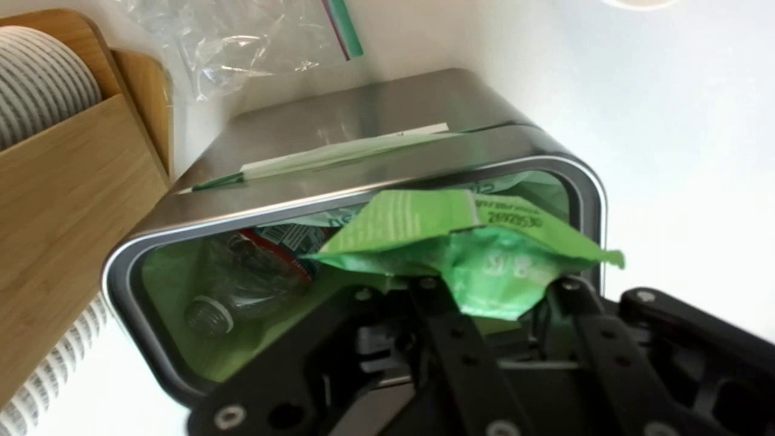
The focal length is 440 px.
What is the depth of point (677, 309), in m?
0.115
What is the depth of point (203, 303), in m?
0.266
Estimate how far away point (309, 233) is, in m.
0.306
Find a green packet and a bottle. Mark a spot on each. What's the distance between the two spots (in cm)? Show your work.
Green packet: at (477, 238), depth: about 14.0 cm
Bottle: at (262, 277), depth: about 28.8 cm
Gap in the image plane: about 11.5 cm
Depth gap = 28.8 - 14.0 = 14.8 cm
Straight-line distance = sqrt(gap in the image plane^2 + depth gap^2) = sqrt(11.5^2 + 14.8^2) = 18.7 cm
